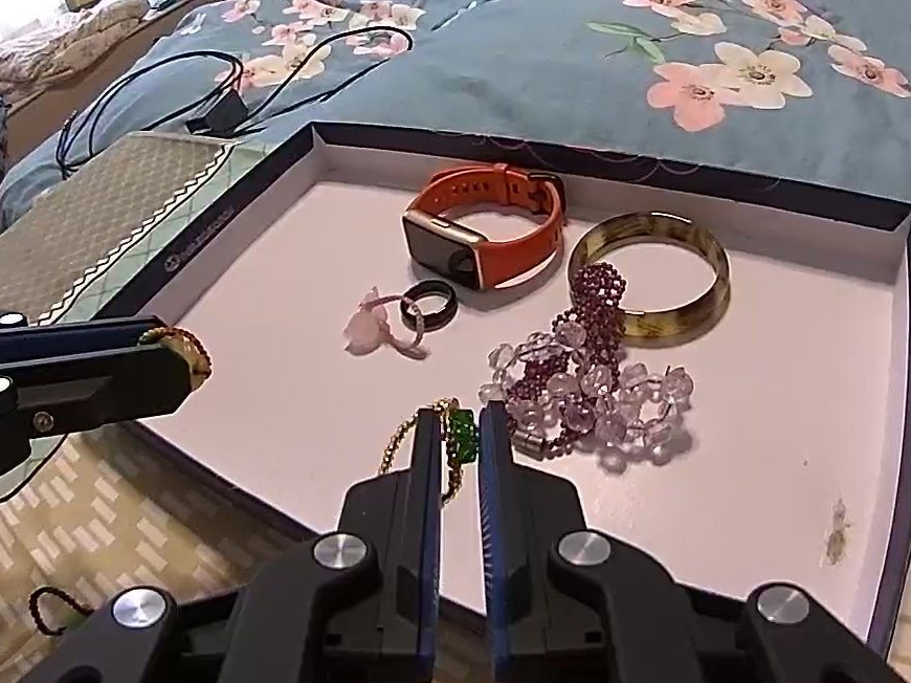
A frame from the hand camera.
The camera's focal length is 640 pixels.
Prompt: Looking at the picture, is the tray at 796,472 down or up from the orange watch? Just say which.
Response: down

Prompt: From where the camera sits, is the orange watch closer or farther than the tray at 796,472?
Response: farther

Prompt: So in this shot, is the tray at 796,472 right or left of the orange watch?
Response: right

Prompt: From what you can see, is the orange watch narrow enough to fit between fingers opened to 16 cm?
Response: Yes

